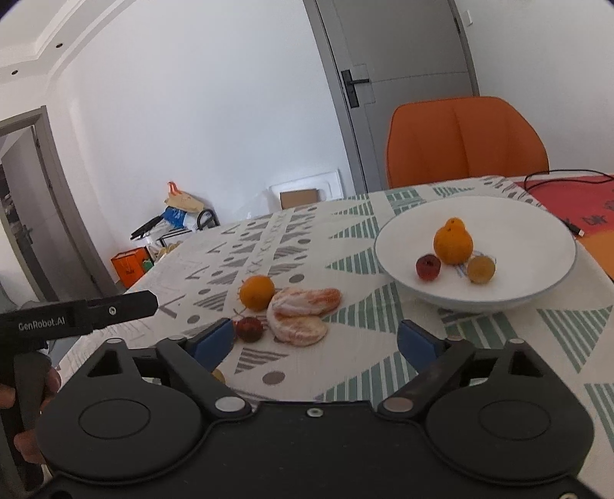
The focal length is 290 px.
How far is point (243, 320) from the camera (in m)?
0.259
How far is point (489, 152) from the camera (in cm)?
64.8
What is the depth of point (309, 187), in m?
1.744
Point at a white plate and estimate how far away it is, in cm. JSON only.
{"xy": [532, 248], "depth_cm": 23.1}
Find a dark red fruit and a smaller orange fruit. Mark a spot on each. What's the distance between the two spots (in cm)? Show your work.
Dark red fruit: pixel (250, 329), depth ≈ 25.1 cm
Smaller orange fruit: pixel (256, 291), depth ≈ 28.8 cm
Offset across the image ≈ 3.0 cm
Depth offset = 28.8 - 25.1 = 3.7 cm
Total distance = √(offset across the image² + depth offset²) = √(3.0² + 3.7²) = 4.8 cm
